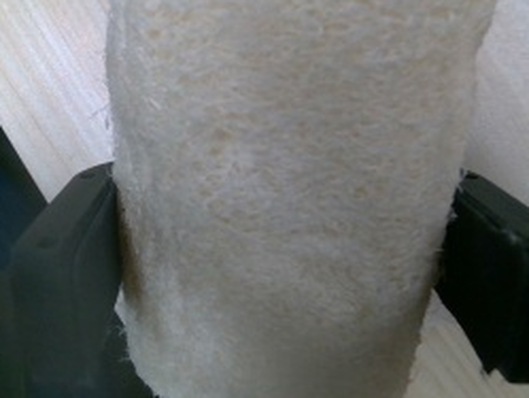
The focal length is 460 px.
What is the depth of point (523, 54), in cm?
10.1
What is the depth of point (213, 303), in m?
0.074
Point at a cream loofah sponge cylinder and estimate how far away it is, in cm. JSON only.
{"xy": [289, 67], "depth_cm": 6.0}
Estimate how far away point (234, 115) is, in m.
0.063
